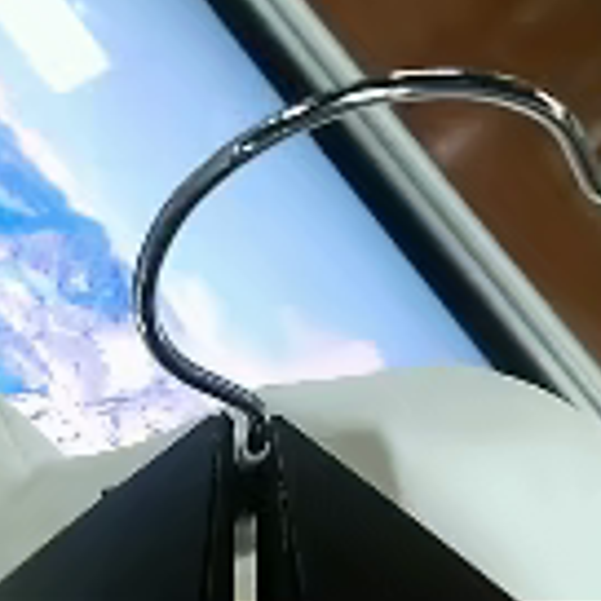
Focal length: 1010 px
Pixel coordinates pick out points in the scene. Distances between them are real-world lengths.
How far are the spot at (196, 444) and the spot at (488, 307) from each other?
approx. 0.773 meters
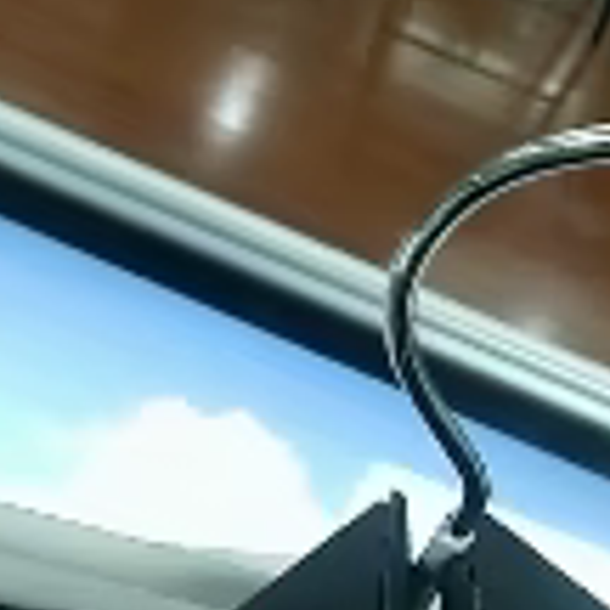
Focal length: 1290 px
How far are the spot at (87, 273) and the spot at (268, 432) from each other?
approx. 0.170 meters
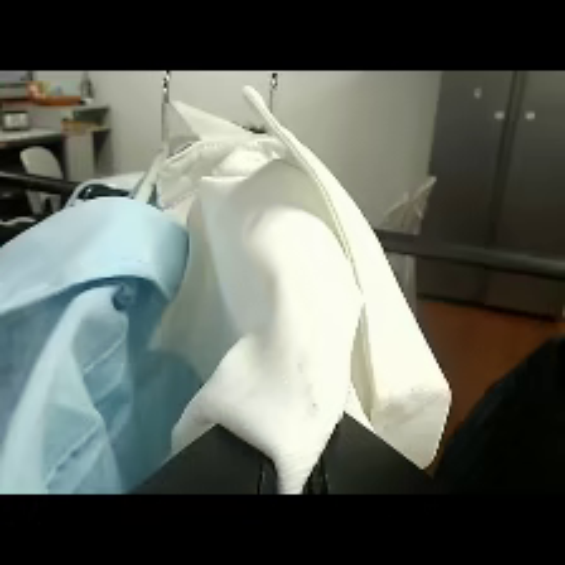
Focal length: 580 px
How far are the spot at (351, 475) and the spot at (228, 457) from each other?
approx. 0.026 meters
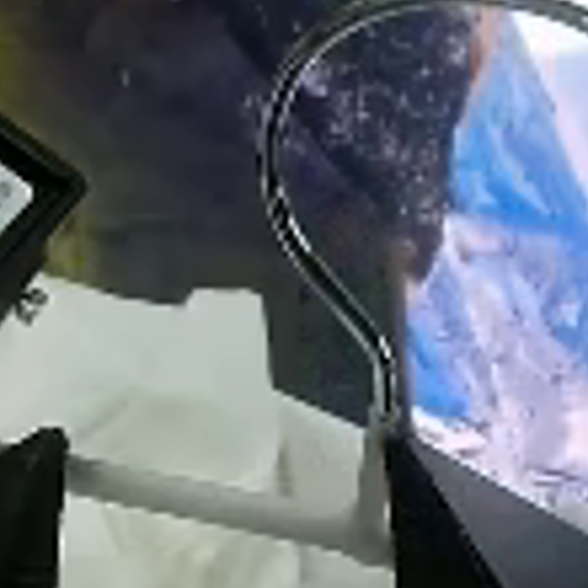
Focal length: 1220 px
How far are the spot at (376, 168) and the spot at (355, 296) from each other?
approx. 0.073 meters
